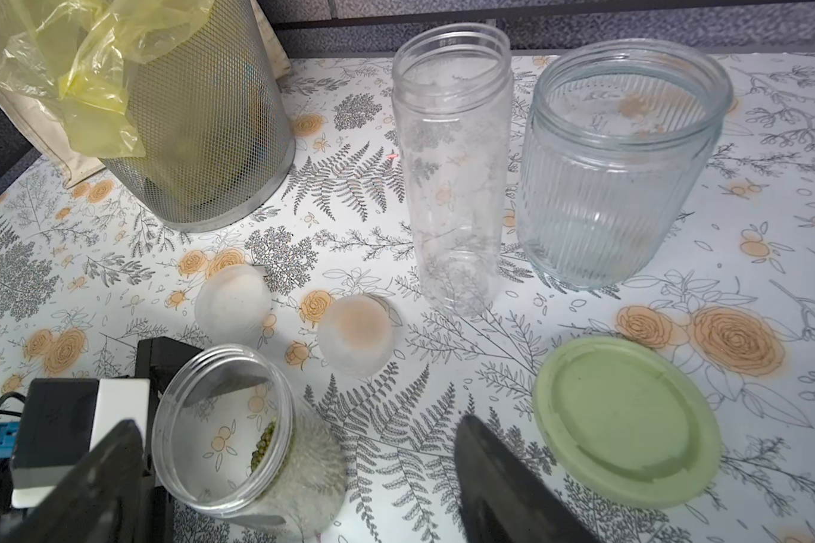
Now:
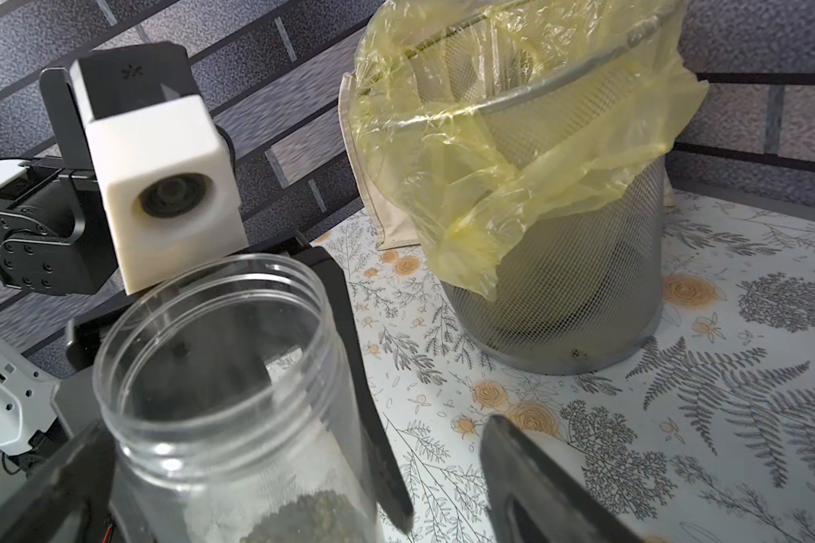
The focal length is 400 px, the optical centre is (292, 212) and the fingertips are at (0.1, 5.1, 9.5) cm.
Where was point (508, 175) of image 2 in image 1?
[97, 8]
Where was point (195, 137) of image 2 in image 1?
out of view
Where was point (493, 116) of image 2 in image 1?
out of view
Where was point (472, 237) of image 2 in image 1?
[88, 88]
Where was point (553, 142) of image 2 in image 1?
out of view
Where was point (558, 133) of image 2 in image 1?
out of view
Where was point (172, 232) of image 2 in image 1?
out of view
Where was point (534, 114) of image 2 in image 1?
out of view
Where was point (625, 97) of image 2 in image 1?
out of view
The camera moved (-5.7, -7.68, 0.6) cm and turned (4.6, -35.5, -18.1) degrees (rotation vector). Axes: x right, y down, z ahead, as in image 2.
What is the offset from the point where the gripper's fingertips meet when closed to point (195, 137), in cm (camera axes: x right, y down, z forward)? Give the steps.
Same point in image 1: out of view, so can't triangulate
Depth ≈ 10.3 cm
Right of the camera = (x - centre x) * depth / focal length = (195 - 292) * 10.3 / 400 = -2.5 cm
Down from the camera = (y - centre y) * depth / focal length = (137 - 212) * 10.3 / 400 = -1.9 cm
Offset = (right, down, depth) - fingertips = (-2.5, -1.9, 10.3) - (0.1, 5.1, 9.5) = (-2.6, -7.0, 0.8) cm
Between the fingers? no
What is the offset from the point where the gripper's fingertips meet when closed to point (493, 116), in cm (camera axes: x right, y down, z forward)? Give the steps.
Same point in image 1: out of view, so can't triangulate
Depth ≈ 24.8 cm
Right of the camera ≈ 12.4 cm
Down from the camera ≈ -5.5 cm
Offset = (right, down, depth) - fingertips = (12.4, -5.5, 24.8) - (0.1, 5.1, 9.5) = (12.3, -10.6, 15.3) cm
Between the fingers? no
